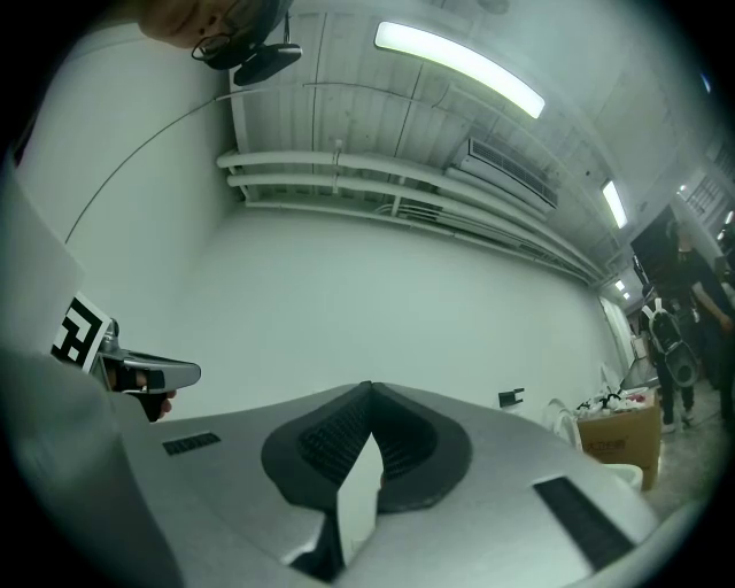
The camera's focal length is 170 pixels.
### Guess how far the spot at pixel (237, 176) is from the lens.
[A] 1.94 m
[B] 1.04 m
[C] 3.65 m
B

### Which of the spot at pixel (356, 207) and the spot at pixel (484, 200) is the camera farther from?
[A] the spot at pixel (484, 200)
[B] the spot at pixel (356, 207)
B

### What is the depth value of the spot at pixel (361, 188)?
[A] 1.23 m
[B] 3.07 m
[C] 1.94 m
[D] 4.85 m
A

